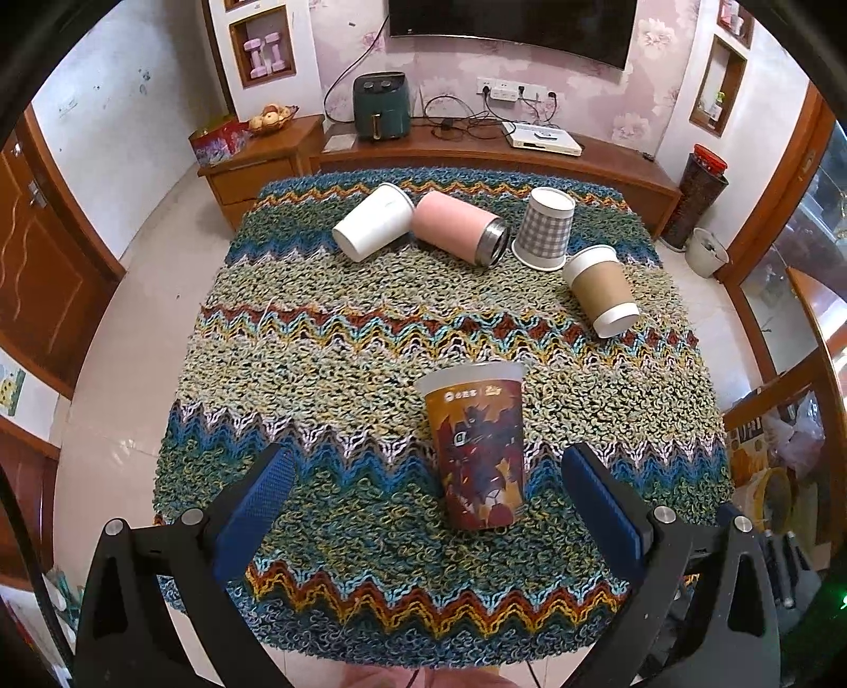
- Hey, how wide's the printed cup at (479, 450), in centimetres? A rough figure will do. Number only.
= 6
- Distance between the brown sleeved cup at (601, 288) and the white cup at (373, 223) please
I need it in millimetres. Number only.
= 251
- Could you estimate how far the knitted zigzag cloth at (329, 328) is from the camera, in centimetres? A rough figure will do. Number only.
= 32
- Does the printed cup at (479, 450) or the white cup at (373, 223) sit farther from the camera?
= white cup
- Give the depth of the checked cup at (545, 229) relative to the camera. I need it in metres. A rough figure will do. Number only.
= 0.32
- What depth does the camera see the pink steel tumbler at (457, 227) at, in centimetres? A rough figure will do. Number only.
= 33
